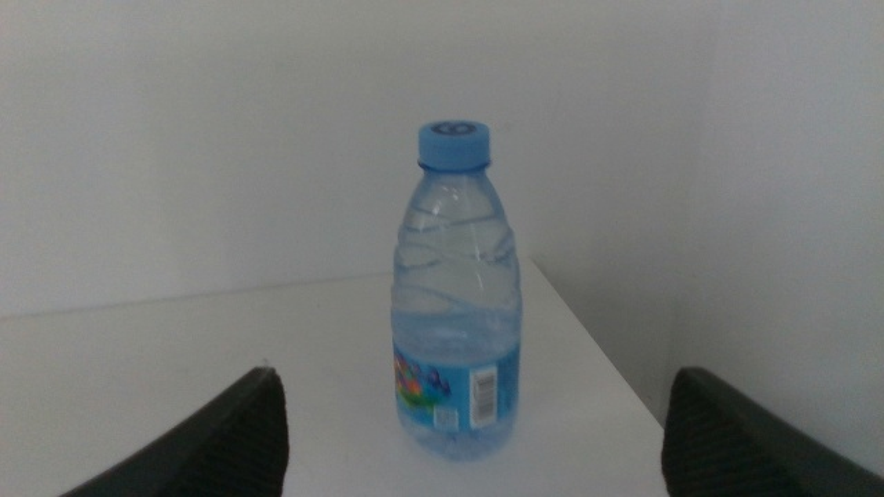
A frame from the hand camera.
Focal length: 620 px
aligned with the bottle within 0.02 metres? no
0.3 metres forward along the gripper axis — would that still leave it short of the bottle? no
